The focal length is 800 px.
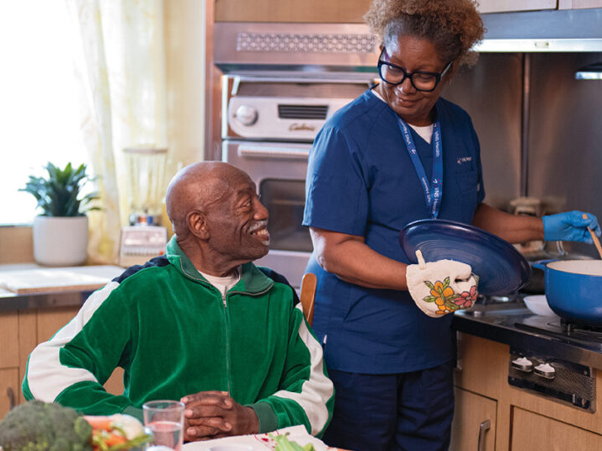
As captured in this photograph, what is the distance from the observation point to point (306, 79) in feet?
8.92

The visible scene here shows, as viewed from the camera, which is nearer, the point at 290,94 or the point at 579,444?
the point at 579,444

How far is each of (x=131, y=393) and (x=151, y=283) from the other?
0.22 metres

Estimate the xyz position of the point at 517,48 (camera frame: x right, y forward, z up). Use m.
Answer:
(0.60, 2.21, 0.50)

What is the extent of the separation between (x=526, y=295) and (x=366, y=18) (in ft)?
3.28

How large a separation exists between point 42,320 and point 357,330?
1.10 metres

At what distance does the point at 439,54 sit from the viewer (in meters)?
1.86

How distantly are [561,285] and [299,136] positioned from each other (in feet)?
3.63

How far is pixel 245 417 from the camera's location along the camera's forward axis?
1.45 meters

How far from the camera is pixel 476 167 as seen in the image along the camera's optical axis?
6.90 feet

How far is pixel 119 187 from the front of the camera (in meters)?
3.23

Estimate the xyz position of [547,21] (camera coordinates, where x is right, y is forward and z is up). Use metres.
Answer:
(0.68, 2.18, 0.57)

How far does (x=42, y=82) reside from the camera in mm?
3186

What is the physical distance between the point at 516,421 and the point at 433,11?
1.08 meters

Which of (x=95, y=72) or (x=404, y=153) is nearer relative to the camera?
(x=404, y=153)

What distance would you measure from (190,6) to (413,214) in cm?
175

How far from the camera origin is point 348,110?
195cm

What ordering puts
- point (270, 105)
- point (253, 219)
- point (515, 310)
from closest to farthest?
point (253, 219) < point (515, 310) < point (270, 105)

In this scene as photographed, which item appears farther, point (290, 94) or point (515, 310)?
point (290, 94)

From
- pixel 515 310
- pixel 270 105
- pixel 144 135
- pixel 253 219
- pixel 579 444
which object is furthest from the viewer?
pixel 144 135

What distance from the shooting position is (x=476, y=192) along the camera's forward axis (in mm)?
2085

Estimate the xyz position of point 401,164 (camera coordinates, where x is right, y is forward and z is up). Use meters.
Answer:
(0.24, 1.93, 0.15)

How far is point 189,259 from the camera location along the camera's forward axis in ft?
5.37
